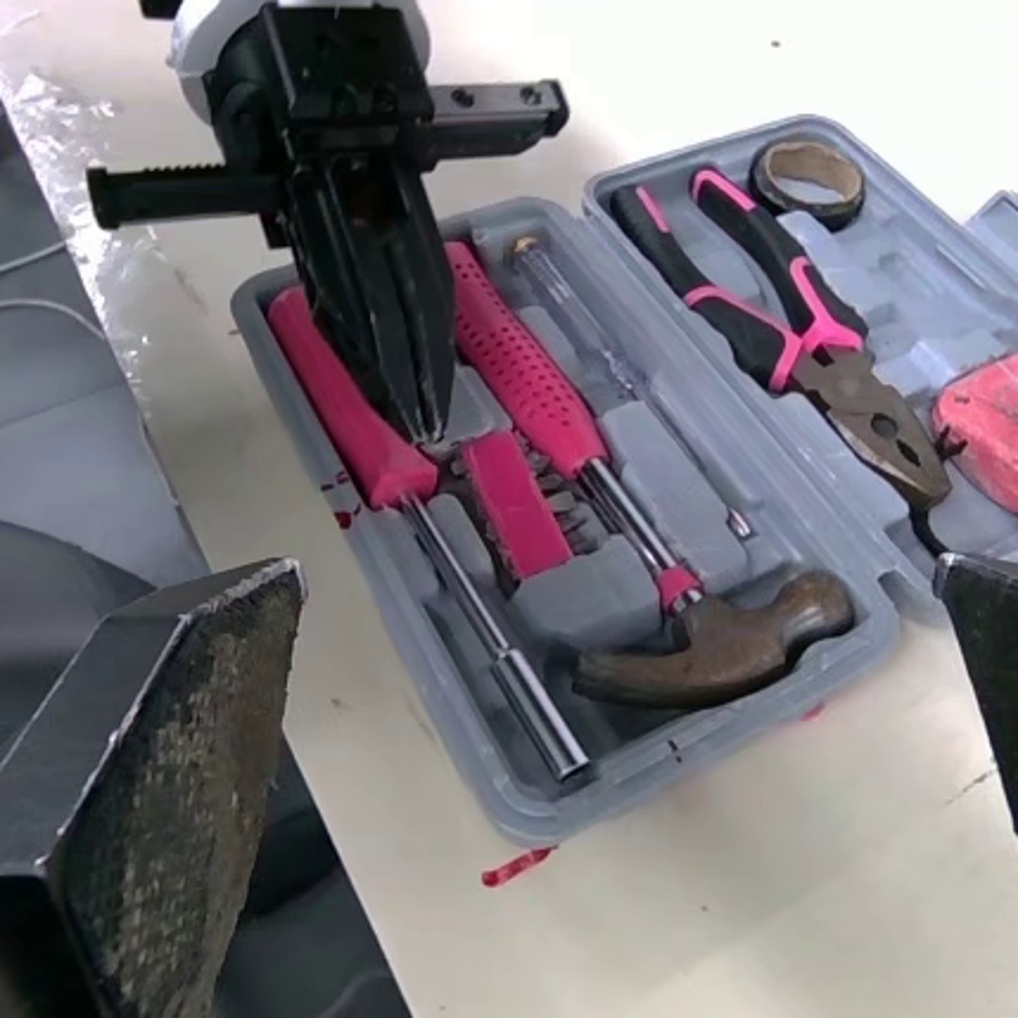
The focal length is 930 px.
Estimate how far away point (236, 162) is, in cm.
23.3
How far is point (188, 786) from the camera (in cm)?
7.1
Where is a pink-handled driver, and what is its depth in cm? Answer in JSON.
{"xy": [328, 399], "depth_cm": 26.3}
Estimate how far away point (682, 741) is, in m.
0.216
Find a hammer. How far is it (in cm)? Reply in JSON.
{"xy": [630, 527], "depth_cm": 25.5}
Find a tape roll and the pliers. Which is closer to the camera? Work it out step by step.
Tape roll: pixel (798, 176), depth ≈ 35.0 cm
Pliers: pixel (793, 321), depth ≈ 30.5 cm
Comparison: 30.5 < 35.0
Closer to the camera: pliers
